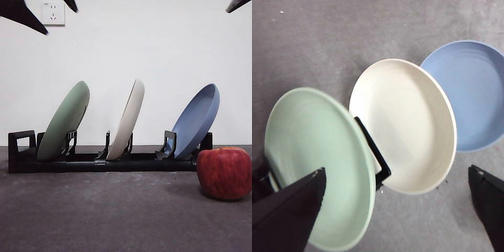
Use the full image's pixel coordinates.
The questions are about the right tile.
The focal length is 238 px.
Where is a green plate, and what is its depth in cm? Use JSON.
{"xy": [338, 163], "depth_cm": 29.8}
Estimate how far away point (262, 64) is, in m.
0.451
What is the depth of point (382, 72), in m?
0.354
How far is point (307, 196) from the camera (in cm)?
10.7
